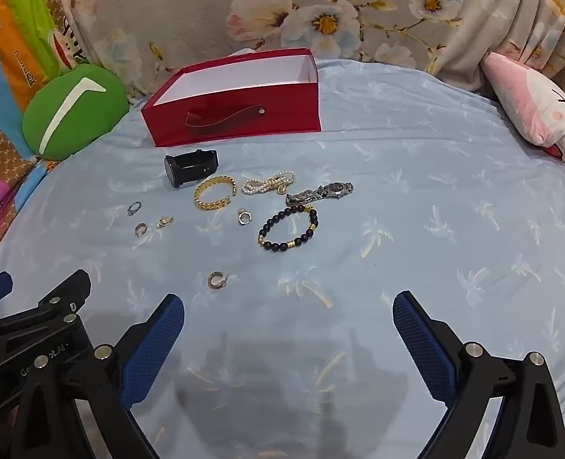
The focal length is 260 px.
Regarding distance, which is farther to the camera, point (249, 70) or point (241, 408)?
point (249, 70)

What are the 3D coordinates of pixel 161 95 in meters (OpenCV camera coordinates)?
(-0.261, -0.285, 0.458)

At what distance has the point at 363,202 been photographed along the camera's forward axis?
29.8 centimetres

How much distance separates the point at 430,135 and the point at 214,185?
391 mm

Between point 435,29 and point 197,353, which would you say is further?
point 435,29

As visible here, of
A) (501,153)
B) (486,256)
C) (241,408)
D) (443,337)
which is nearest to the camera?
(443,337)

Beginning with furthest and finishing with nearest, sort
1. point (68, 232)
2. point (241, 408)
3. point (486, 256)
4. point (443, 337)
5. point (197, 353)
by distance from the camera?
point (68, 232), point (486, 256), point (197, 353), point (241, 408), point (443, 337)

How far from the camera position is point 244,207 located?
31.1 centimetres

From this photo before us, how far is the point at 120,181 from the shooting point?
0.391m

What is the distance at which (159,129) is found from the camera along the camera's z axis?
424 millimetres

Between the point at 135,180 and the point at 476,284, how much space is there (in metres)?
0.500

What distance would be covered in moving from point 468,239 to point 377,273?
5.03 inches

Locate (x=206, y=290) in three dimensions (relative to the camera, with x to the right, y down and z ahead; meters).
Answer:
(-0.073, 0.059, 0.239)

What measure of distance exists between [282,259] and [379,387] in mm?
151

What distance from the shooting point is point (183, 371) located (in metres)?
0.186

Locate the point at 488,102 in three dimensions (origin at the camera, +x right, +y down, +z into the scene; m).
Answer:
(0.583, -0.358, 0.494)

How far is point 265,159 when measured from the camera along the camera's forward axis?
1.224 feet

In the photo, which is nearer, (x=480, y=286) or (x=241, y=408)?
(x=241, y=408)

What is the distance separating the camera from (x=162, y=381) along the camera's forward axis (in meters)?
0.178

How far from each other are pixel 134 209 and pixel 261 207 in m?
0.192

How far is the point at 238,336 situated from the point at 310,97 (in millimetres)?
358

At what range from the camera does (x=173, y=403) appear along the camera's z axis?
0.544 feet

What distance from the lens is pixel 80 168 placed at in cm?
46.6
